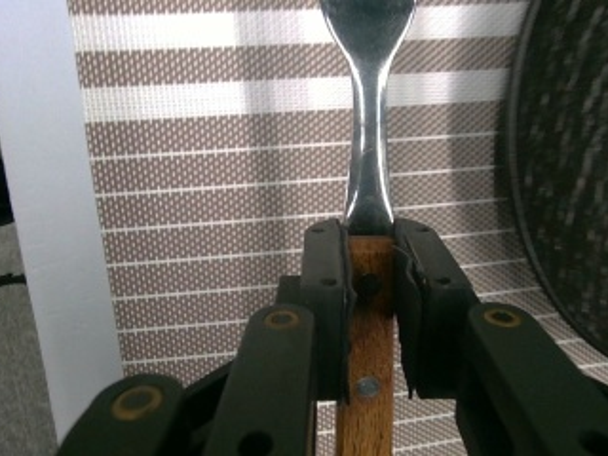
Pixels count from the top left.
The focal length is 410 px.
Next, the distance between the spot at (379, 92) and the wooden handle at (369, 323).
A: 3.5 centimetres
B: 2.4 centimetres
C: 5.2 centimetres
C
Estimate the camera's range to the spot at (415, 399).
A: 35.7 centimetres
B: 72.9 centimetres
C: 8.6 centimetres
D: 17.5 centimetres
D
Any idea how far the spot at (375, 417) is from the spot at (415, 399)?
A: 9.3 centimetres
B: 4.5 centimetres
A
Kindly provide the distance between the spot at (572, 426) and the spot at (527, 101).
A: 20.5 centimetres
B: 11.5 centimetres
B
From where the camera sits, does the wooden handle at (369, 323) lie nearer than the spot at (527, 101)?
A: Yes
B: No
A
